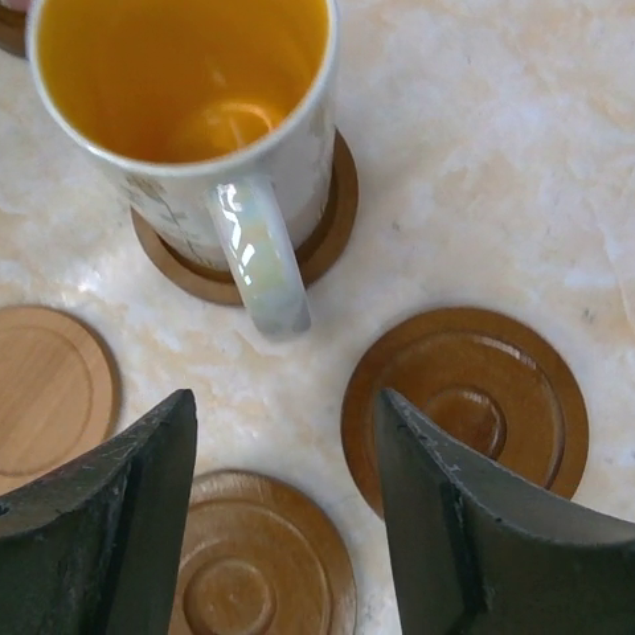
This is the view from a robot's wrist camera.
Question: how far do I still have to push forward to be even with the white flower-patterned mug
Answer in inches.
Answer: 4.7 inches ahead.

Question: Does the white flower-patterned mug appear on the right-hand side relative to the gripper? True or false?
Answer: False.

